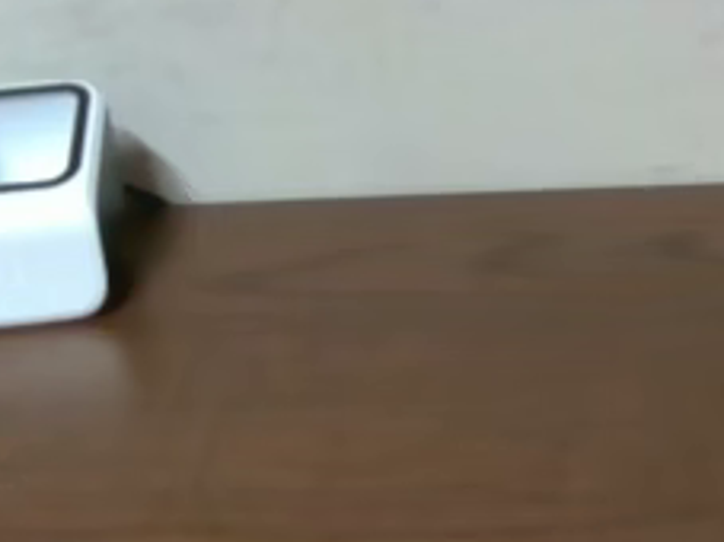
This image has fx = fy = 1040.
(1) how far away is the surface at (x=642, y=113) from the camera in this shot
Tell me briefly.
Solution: The depth at the surface at (x=642, y=113) is 58 cm.
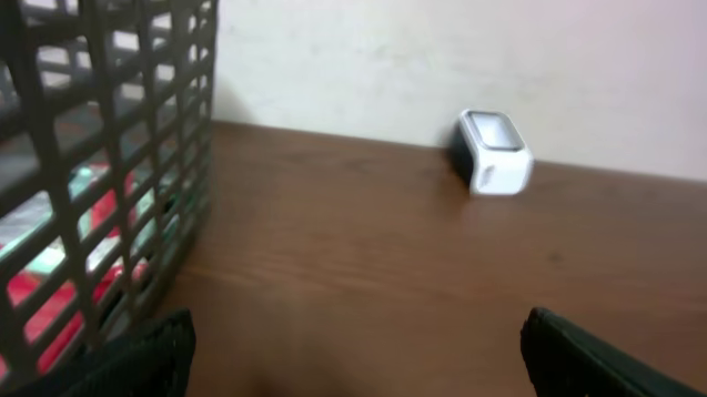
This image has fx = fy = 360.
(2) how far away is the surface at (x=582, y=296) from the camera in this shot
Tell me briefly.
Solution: The depth at the surface at (x=582, y=296) is 38 cm.
